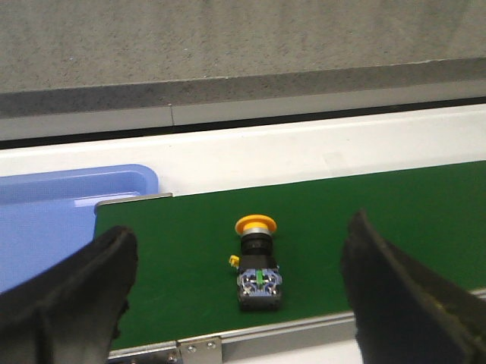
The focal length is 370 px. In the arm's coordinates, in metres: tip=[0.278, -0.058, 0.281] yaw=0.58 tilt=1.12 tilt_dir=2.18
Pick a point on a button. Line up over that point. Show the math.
Button: at (257, 262)
Going straight down, the gripper lands: below the picture
Offset right in the picture ≈ 0.007 m
Offset up in the picture ≈ 0.102 m
Picture right, in the arm's axes = (cos(yaw), sin(yaw)) = (cos(0.58), sin(0.58)) = (0.836, 0.548)
Picture up, in the arm's axes = (-sin(yaw), cos(yaw)) = (-0.548, 0.836)
Move = offset right · picture right + offset up · picture up = 0.007 · (0.836, 0.548) + 0.102 · (-0.548, 0.836) = (-0.050, 0.089) m
Target = tip + move = (0.278, -0.058) + (-0.050, 0.089) = (0.228, 0.031) m
Length of the move = √((-0.050)² + 0.089²) = 0.102 m
Lined up to begin with (within 0.02 m)? 0.102 ≥ 0.02, so no
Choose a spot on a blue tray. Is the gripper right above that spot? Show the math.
Blue tray: at (67, 204)
Going straight down, the gripper lands: below the picture
Offset right in the picture ≈ -0.222 m
Offset up in the picture ≈ 0.228 m
Picture right, in the arm's axes = (cos(yaw), sin(yaw)) = (cos(0.58), sin(0.58)) = (0.836, 0.548)
Picture up, in the arm's axes = (-sin(yaw), cos(yaw)) = (-0.548, 0.836)
Move = offset right · picture right + offset up · picture up = -0.222 · (0.836, 0.548) + 0.228 · (-0.548, 0.836) = (-0.311, 0.069) m
Target = tip + move = (0.278, -0.058) + (-0.311, 0.069) = (-0.033, 0.011) m
Length of the move = √((-0.311)² + 0.069²) = 0.319 m
Lined up (within 0.02 m)? 0.319 ≥ 0.02, so no
